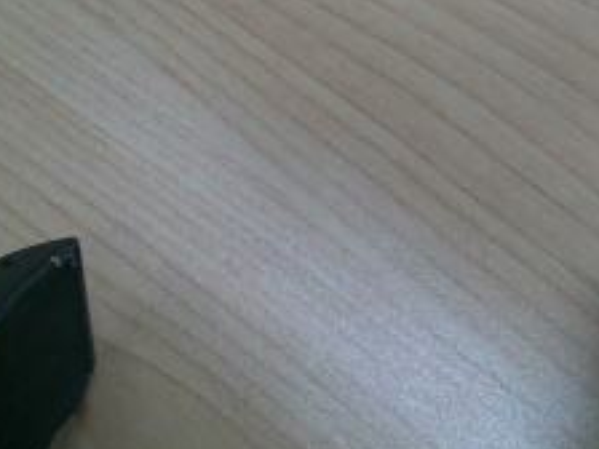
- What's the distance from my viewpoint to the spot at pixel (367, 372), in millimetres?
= 97
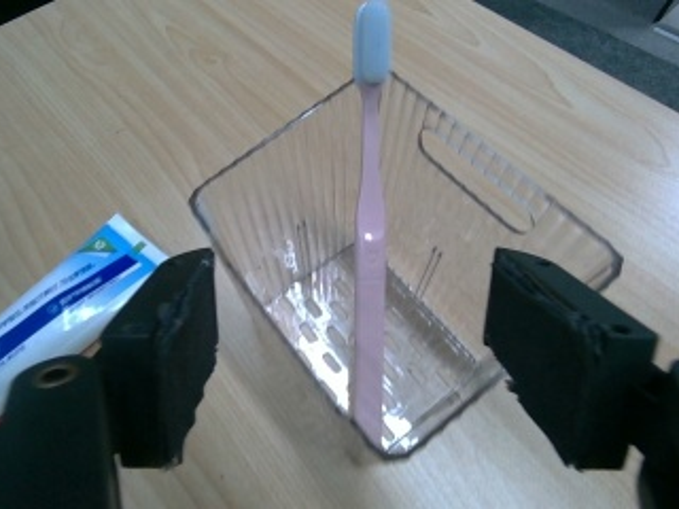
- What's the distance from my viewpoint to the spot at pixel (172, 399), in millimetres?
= 70
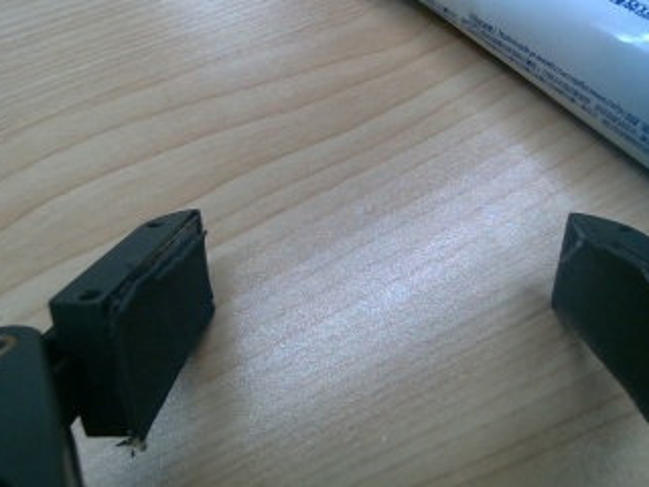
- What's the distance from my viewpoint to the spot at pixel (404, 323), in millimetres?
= 102
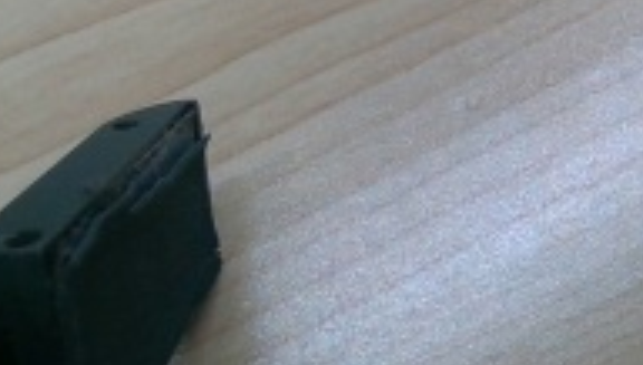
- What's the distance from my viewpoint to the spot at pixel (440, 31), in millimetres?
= 119
